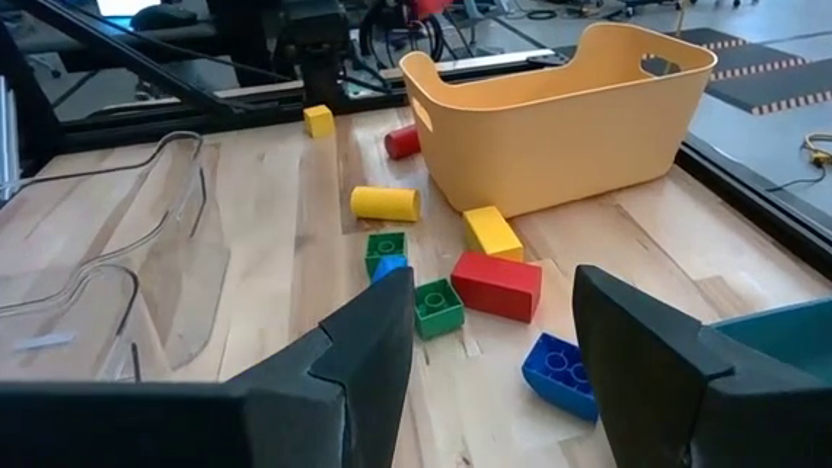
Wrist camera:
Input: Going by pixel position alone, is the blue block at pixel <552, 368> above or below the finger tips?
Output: below
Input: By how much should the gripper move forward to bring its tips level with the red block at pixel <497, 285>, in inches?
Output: 7.5 in
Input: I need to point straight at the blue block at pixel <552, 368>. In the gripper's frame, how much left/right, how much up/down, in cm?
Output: right: 5.1 cm, down: 13.0 cm
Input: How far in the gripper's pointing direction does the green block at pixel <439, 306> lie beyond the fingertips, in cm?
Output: 18.6 cm
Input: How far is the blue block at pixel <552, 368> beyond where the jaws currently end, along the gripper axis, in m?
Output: 0.130 m
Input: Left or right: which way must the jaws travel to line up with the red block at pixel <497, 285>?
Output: right
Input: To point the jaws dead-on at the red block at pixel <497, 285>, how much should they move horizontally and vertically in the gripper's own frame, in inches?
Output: right: 0.9 in, down: 4.3 in
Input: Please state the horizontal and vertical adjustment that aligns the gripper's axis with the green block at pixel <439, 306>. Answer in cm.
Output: left: 1.7 cm, down: 12.3 cm
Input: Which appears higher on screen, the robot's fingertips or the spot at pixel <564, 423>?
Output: the robot's fingertips
